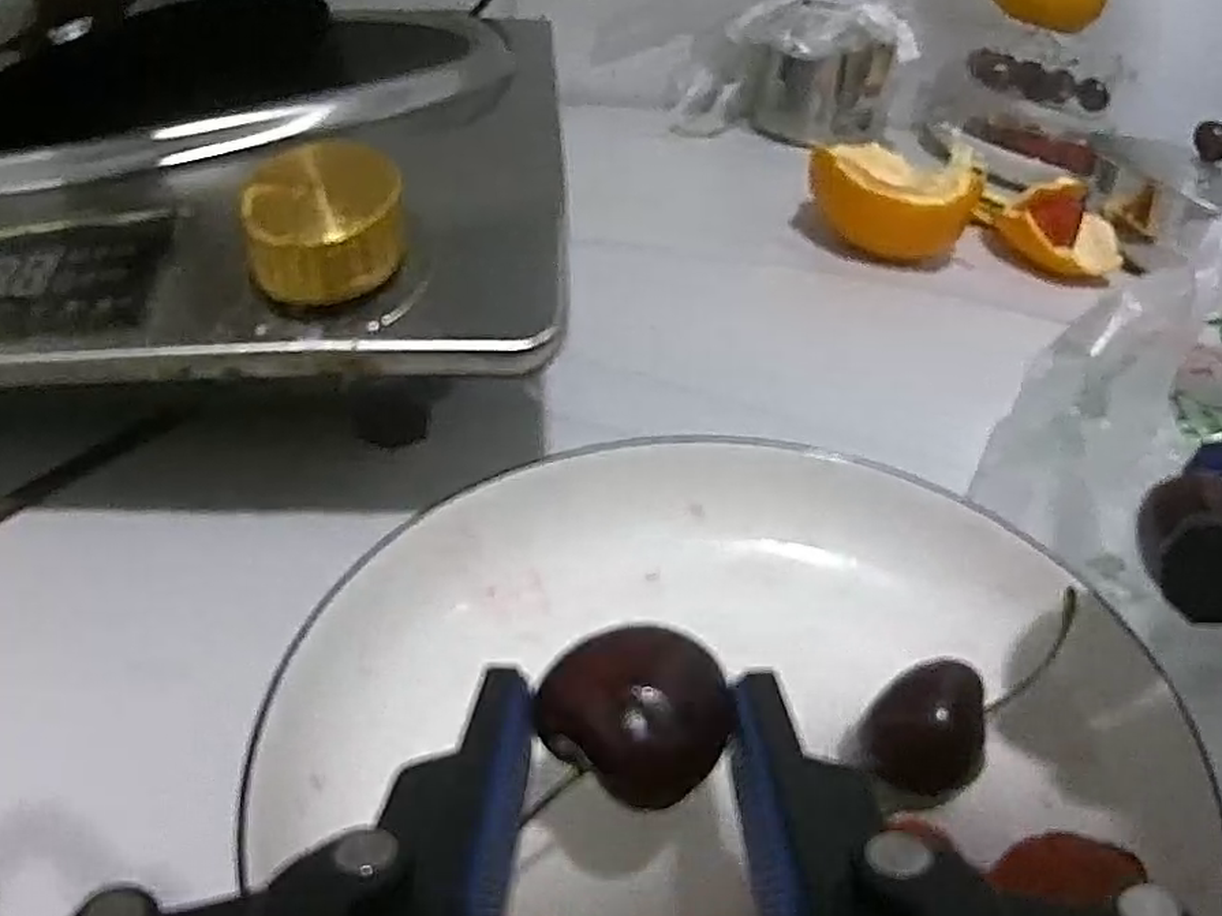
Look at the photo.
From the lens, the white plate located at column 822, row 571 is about 20.3 centimeters away.
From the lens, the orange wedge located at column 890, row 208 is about 36.4 centimeters away.
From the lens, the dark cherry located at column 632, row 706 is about 10.9 centimeters away.
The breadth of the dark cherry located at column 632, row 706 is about 2.6 centimeters.
